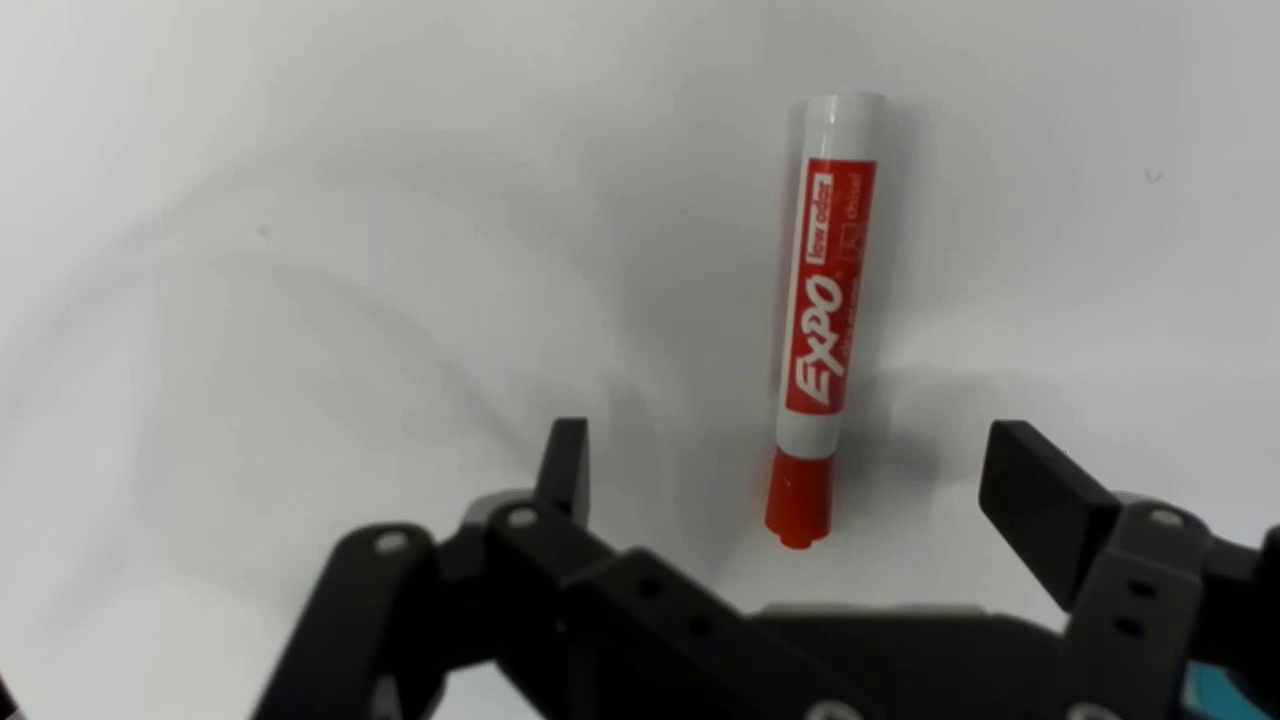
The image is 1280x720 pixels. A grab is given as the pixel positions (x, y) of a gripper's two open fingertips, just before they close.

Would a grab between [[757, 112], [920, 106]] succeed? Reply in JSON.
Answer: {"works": false, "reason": "off_balance"}

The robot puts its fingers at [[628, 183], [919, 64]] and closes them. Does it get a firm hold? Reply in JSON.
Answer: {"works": false, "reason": "off_balance"}

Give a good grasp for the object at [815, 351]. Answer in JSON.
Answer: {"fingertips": [[738, 335], [885, 342]]}

